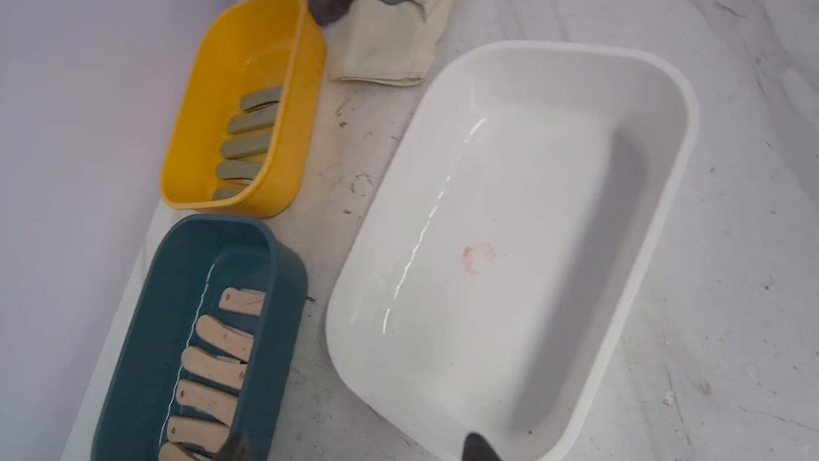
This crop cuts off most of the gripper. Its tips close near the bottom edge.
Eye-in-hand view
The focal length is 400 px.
Would the hand remain short of the white tub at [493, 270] following a 10 cm forward move along its axis? -> yes
From the jaws, how far left or right is the white tub? Answer in a sentence. -> That's 10.0 cm right.
